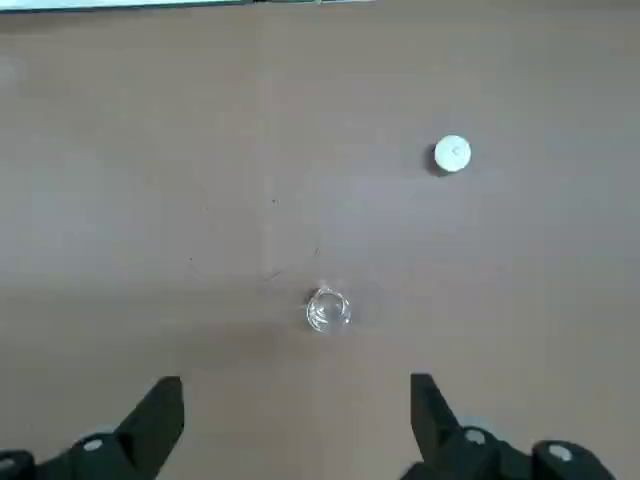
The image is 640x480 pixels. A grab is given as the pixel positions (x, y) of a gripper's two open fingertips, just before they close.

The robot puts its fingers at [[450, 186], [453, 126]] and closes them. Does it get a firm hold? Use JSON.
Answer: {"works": true}

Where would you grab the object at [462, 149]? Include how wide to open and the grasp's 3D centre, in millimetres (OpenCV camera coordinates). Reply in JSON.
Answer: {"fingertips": [[435, 136], [461, 176]], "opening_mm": 71, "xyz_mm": [192, -129, 584]}

